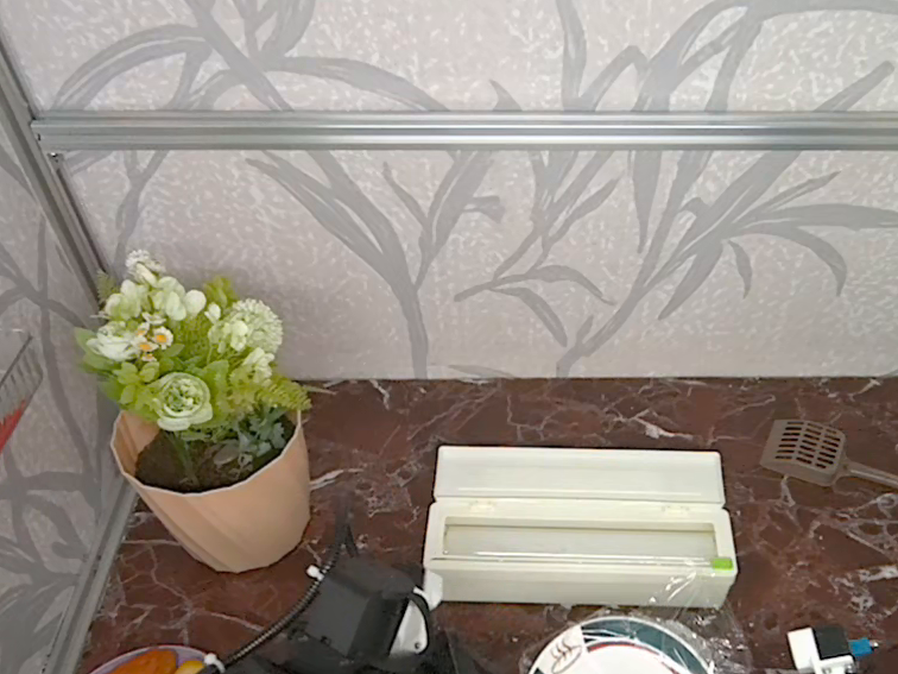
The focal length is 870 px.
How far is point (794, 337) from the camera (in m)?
1.223
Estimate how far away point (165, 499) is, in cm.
89.0
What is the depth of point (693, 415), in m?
1.208
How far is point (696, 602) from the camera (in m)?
0.826
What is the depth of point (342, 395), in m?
1.228
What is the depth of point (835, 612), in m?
1.007
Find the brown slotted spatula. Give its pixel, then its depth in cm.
(814, 453), 112.2 cm
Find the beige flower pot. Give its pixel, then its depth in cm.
(257, 521), 93.2 cm
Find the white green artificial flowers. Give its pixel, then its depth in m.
(189, 367), 0.856 m
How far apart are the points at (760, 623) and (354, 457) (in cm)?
55.4
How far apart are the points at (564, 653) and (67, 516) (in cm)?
69.3
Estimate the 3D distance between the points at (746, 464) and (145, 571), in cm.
76.5
